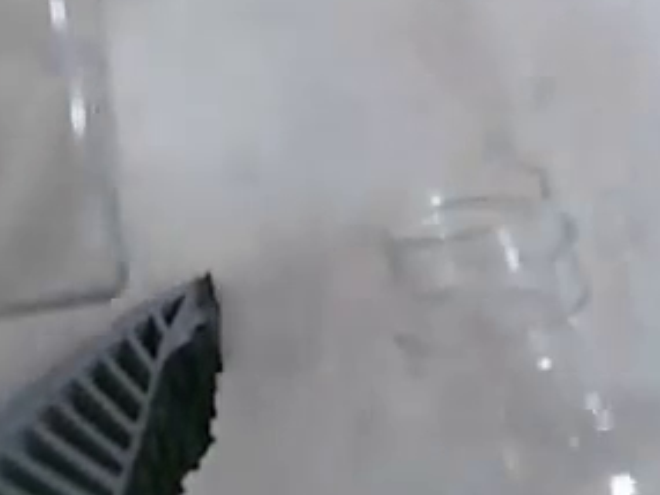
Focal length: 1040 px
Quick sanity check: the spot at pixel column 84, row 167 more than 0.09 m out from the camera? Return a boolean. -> true
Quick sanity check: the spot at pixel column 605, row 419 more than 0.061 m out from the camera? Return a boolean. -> true
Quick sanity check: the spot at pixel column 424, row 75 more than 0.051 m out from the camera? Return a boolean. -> true
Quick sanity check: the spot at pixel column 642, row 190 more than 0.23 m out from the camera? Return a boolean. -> false
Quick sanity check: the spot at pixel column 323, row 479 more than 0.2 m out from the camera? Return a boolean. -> false
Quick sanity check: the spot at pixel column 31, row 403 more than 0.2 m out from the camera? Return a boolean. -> false
